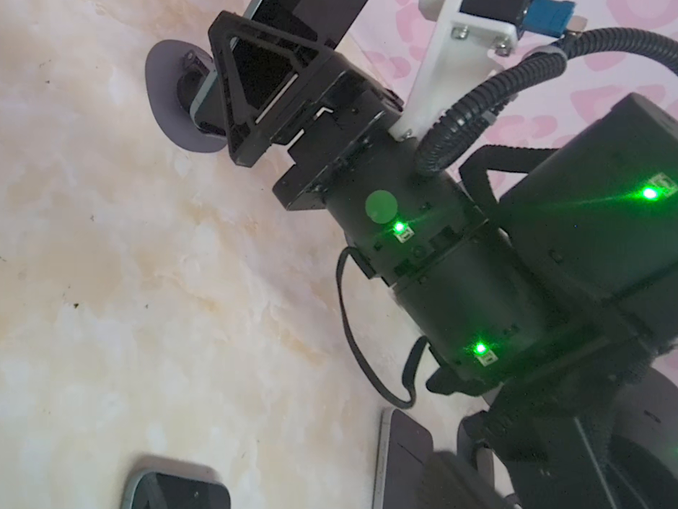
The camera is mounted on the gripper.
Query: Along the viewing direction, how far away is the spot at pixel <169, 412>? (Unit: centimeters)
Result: 28.2 centimeters.
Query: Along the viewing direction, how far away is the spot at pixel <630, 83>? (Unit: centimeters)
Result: 63.0 centimeters.
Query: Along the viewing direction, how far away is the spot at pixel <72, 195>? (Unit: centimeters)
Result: 24.7 centimeters.
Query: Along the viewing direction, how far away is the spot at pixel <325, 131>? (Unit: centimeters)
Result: 22.9 centimeters.
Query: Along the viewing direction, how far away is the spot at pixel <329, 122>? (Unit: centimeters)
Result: 22.8 centimeters.
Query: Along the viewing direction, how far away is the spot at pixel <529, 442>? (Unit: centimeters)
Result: 23.0 centimeters.
